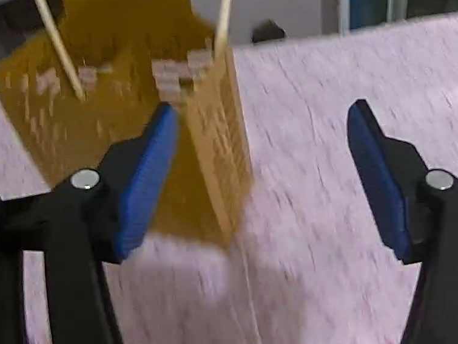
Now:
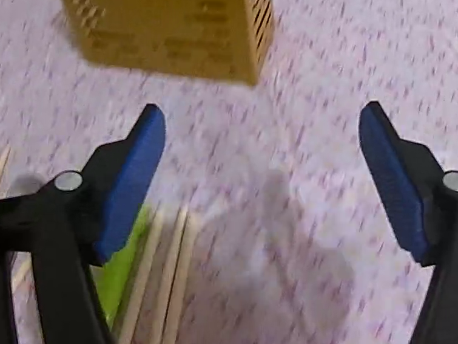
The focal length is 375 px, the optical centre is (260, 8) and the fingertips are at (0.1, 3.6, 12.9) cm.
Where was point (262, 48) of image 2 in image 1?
[237, 212]
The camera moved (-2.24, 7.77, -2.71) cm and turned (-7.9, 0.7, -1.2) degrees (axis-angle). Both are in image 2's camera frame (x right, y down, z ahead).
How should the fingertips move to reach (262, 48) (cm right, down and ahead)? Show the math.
Match in image 1: (237, 212)
Lens distortion: too large to triangulate
Estimated depth ≈ 27.3 cm
Right of the camera = (x - centre x) · depth / focal length = (262 - 260) · 27.3 / 375 = 0.1 cm
Down from the camera = (y - centre y) · depth / focal length = (48 - 8) · 27.3 / 375 = 2.9 cm
From the fingertips = (right, down, depth) - fingertips = (0.1, 2.9, 27.3) - (0.1, 3.6, 12.9) = (0.0, -0.7, 14.4) cm
Would closing now pinch that exact spot? no
